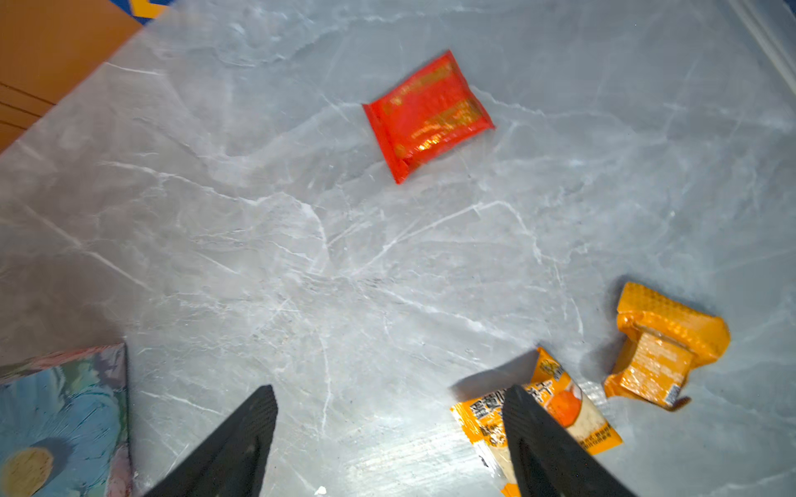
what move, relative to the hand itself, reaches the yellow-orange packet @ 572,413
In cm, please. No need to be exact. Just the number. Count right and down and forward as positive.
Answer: (13, 11, 7)
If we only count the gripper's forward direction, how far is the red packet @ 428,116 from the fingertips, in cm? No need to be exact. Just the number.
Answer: 21
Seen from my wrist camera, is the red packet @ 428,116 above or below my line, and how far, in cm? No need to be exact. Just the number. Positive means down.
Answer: -7
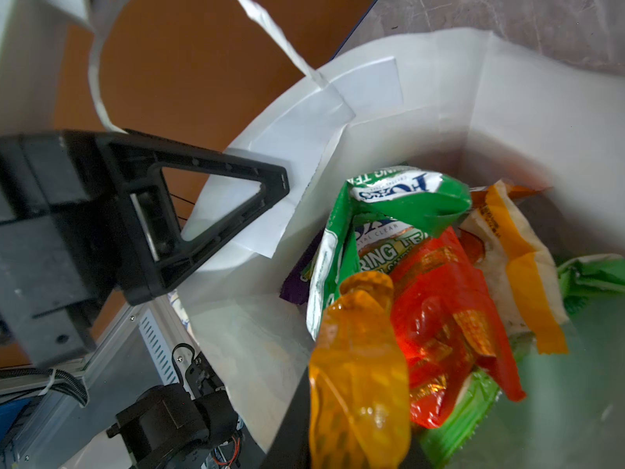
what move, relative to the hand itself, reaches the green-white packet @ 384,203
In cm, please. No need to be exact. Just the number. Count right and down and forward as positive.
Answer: (2, -4, 6)
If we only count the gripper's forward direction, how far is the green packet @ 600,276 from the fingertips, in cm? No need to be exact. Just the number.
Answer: 4
